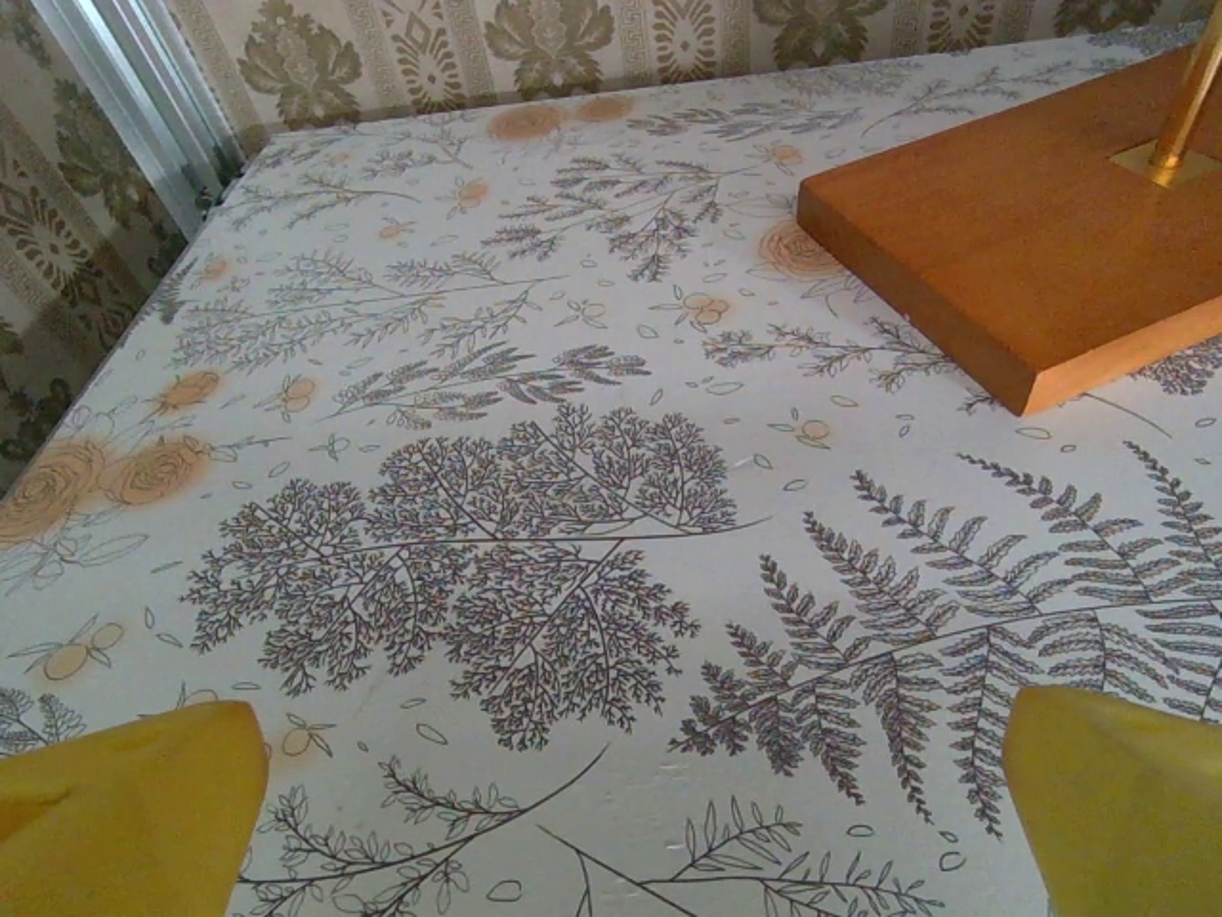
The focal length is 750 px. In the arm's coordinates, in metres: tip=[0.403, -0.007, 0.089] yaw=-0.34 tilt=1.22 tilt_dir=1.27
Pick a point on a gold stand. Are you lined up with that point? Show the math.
Gold stand: pixel (1041, 234)
Spot straight below the gripper: (678, 886)
Offset right in the picture ≈ 0.128 m
Offset up in the picture ≈ 0.172 m
Picture right, in the arm's axes = (cos(yaw), sin(yaw)) = (cos(-0.34), sin(-0.34)) = (0.943, -0.333)
Picture up, in the arm's axes = (-sin(yaw), cos(yaw)) = (0.333, 0.943)
Move = offset right × picture right + offset up × picture up = 0.128 × (0.943, -0.333) + 0.172 × (0.333, 0.943) = (0.178, 0.120) m
Goal = tip + move = (0.403, -0.007) + (0.178, 0.120) = (0.581, 0.113) m
Distance to move = √(0.178² + 0.120²) = 0.215 m
Lined up (within 0.02 m)? 0.215 ≥ 0.02, so no
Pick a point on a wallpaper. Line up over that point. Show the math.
Wallpaper: pixel (90, 239)
Spot straight below the gripper: (678, 886)
Offset right in the picture ≈ -0.280 m
Offset up in the picture ≈ 0.303 m
Picture right, in the arm's axes = (cos(yaw), sin(yaw)) = (cos(-0.34), sin(-0.34)) = (0.943, -0.333)
Picture up, in the arm's axes = (-sin(yaw), cos(yaw)) = (0.333, 0.943)
Move = offset right × picture right + offset up × picture up = -0.280 × (0.943, -0.333) + 0.303 × (0.333, 0.943) = (-0.163, 0.379) m
Goal = tip + move = (0.403, -0.007) + (-0.163, 0.379) = (0.240, 0.372) m
Distance to move = √((-0.163)² + 0.379²) = 0.413 m
Lined up to begin with (within 0.02 m)? 0.413 ≥ 0.02, so no
